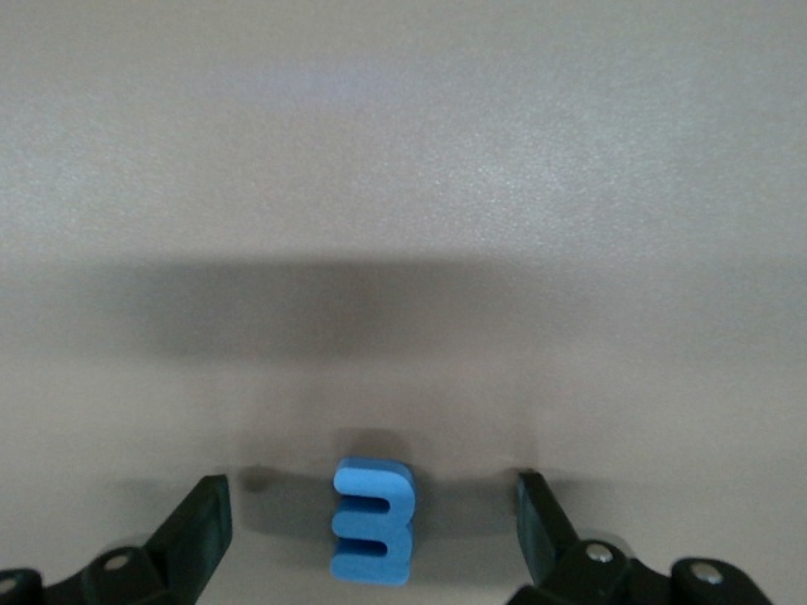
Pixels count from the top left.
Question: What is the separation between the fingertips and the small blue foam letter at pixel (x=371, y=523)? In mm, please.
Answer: Roughly 23 millimetres.

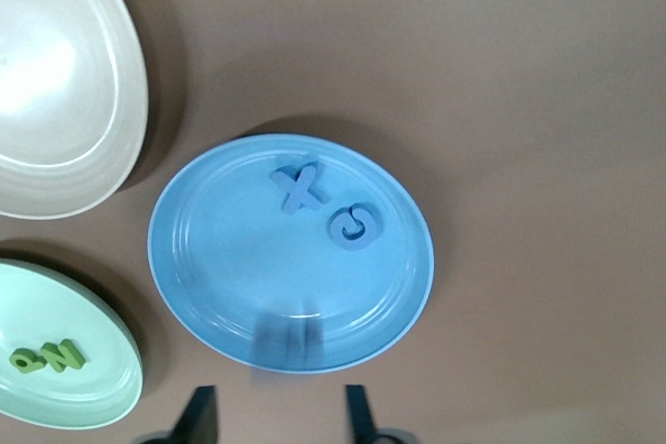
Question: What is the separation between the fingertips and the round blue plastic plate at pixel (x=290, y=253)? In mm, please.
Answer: Roughly 165 millimetres.

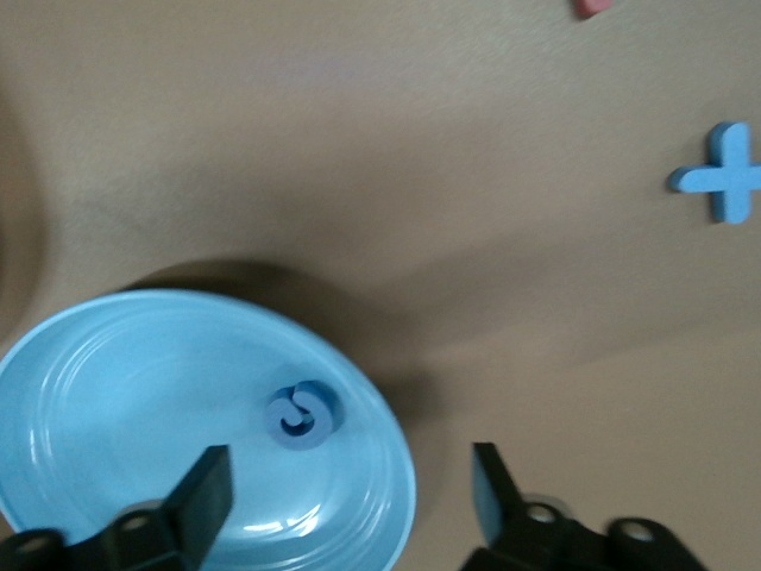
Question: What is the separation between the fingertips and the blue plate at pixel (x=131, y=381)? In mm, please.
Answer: Roughly 118 millimetres.

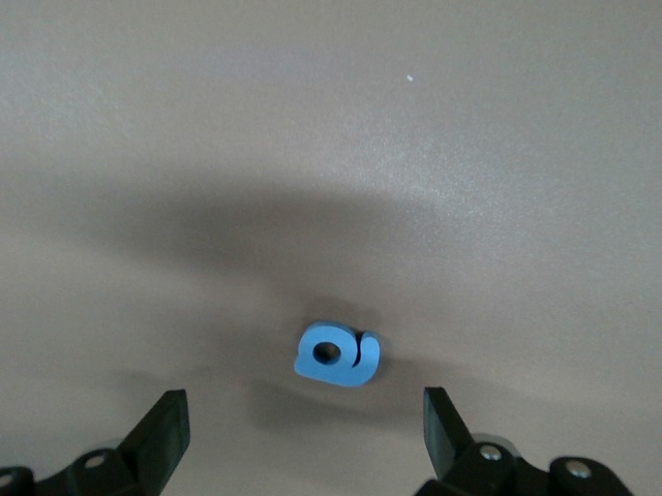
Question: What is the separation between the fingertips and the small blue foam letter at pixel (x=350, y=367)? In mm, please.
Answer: Roughly 21 millimetres.

